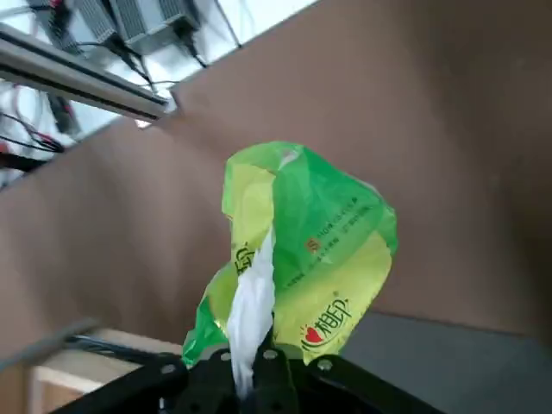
Prompt: I'm checking: the tissue at (302, 251) further than 30 centimetres from the camera?
[A] No
[B] Yes
Response: A

Prompt: Estimate how far from the lens the spot at (474, 15) is.
[A] 84 centimetres
[B] 48 centimetres
Response: B

Prompt: What's the depth of the spot at (72, 80) in this frame?
[A] 37 centimetres
[B] 137 centimetres
[C] 71 centimetres
[D] 262 centimetres
Response: A

Prompt: Report the depth value at the spot at (350, 130).
[A] 22 centimetres
[B] 53 centimetres
[C] 34 centimetres
[D] 82 centimetres
Response: B

Prompt: What depth would a depth sensor at the camera report for the spot at (503, 222)?
[A] 96 centimetres
[B] 192 centimetres
[C] 48 centimetres
Response: C

Prompt: Estimate the distance between the camera and the spot at (144, 45).
[A] 64 centimetres
[B] 32 centimetres
Response: A

Prompt: i need the depth for the spot at (389, 318)
[A] 47 centimetres
[B] 29 centimetres
Response: A

